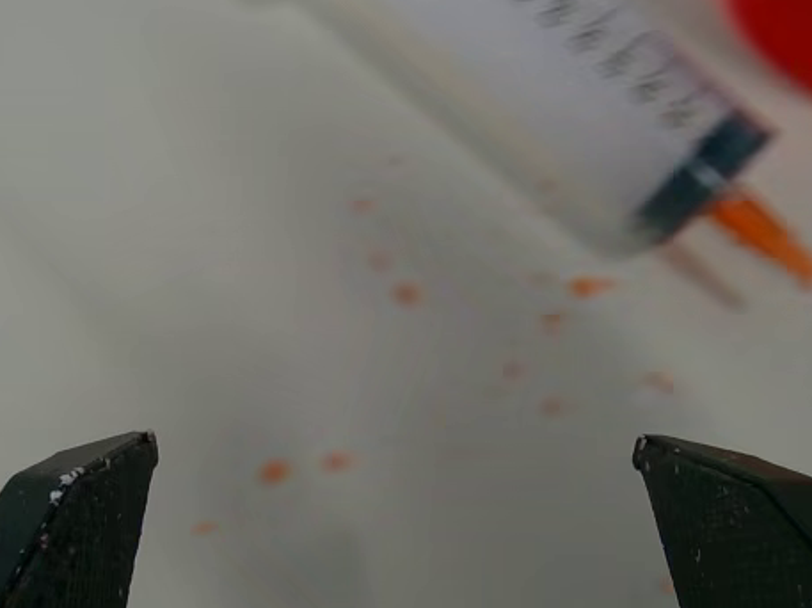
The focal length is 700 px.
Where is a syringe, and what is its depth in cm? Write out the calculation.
Pixel: (551, 72)
Endpoints: (521, 176), (649, 24)
Size in the image = sqrt((649 - 521)^2 + (176 - 24)^2) = 199 px
Actual size ≈ 4.7 cm
Depth = focal length * actual size / size in the image = 700 * 4.7 / 199 = 16.5 cm
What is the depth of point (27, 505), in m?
0.071
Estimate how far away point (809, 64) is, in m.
0.206
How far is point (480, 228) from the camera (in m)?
0.168
